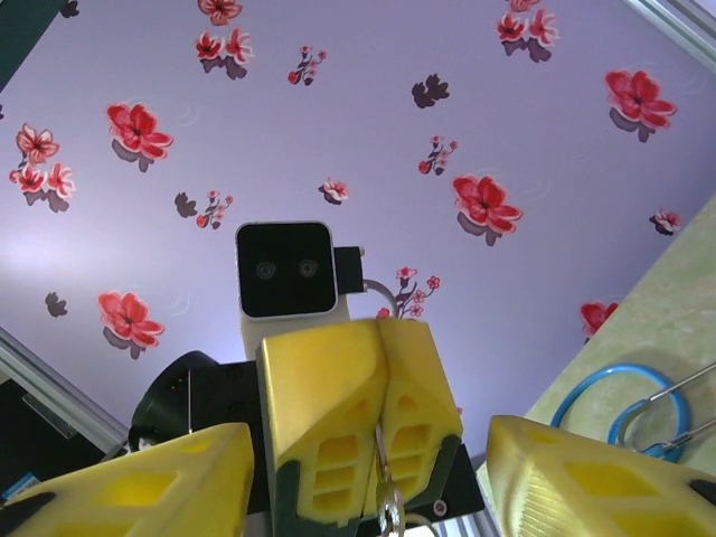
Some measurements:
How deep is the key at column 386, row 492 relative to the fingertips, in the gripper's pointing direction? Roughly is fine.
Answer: 1 cm forward.
